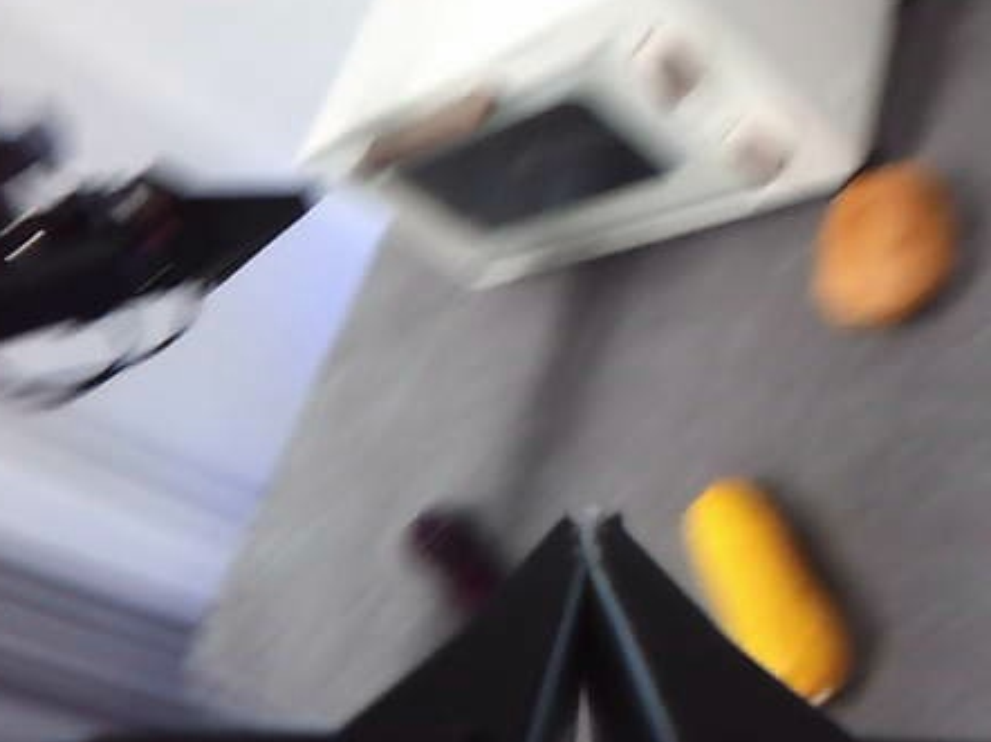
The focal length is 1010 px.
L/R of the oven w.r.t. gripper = right
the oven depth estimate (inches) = 21
